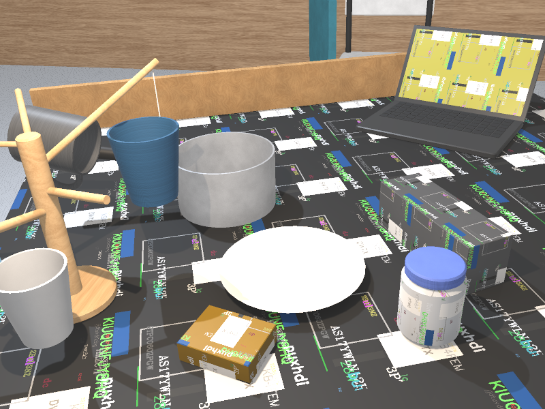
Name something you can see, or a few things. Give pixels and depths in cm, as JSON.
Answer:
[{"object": "laptop", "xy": [462, 90], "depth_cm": 121.9}, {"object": "jar", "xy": [432, 296], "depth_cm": 56.2}, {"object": "box", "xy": [227, 343], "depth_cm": 58.1}, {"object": "plate", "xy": [291, 269], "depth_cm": 73.3}]

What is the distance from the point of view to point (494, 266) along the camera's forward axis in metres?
0.672

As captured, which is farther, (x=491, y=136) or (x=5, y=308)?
(x=491, y=136)

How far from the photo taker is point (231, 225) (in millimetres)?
844

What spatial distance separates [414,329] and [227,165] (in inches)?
19.45

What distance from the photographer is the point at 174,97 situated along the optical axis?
4.139ft

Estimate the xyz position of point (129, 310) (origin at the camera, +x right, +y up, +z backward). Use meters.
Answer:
(-0.183, -0.135, -0.679)

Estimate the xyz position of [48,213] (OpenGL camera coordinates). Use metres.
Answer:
(-0.264, -0.011, -0.629)

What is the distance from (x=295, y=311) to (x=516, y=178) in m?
0.538

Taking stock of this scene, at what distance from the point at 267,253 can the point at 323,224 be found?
4.74 inches

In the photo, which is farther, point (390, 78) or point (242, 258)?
point (390, 78)

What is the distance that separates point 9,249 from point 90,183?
223 mm

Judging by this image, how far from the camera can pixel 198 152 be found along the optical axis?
36.98 inches

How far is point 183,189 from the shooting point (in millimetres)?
839

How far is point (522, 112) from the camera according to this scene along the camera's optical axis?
3.767 ft

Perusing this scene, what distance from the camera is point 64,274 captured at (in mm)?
546

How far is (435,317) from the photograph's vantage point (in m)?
0.574
